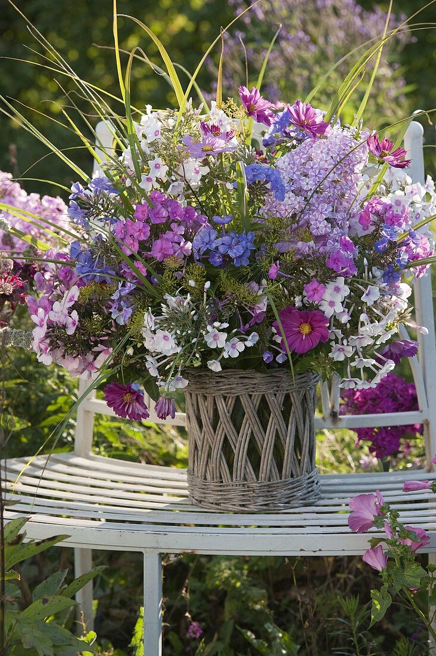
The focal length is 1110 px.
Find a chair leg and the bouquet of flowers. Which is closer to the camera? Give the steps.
Chair leg: pixel (88, 588), depth ≈ 180.2 cm
Bouquet of flowers: pixel (234, 254), depth ≈ 135.1 cm
Compare the depths: 135.1 < 180.2
Closer: bouquet of flowers
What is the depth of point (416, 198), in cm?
148.6
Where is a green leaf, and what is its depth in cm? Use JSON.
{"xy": [32, 550], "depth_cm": 134.8}
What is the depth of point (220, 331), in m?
1.39
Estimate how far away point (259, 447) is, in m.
1.47
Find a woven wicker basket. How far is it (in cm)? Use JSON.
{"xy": [252, 439], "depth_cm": 148.1}
